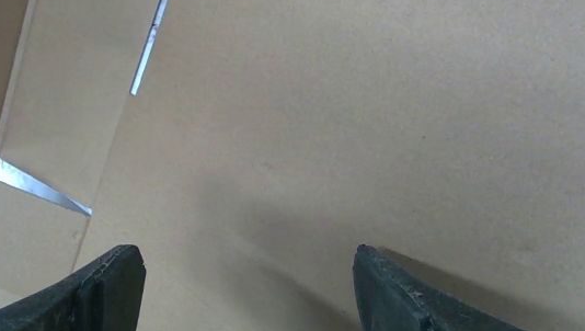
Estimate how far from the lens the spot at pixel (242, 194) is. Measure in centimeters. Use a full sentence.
The spot at pixel (242, 194) is at a depth of 17.9 centimeters.
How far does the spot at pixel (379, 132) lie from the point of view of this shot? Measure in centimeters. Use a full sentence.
The spot at pixel (379, 132) has a depth from the camera of 15.3 centimeters.
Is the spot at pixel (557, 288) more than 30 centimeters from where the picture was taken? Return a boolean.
False
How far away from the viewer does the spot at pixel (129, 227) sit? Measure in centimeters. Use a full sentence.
The depth of the spot at pixel (129, 227) is 21.0 centimeters.
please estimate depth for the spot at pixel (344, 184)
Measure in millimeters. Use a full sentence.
The distance between the lens and the spot at pixel (344, 184) is 158 millimeters.
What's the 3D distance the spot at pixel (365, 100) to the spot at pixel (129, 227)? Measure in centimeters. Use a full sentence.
The actual distance between the spot at pixel (365, 100) and the spot at pixel (129, 227) is close to 12.1 centimeters.
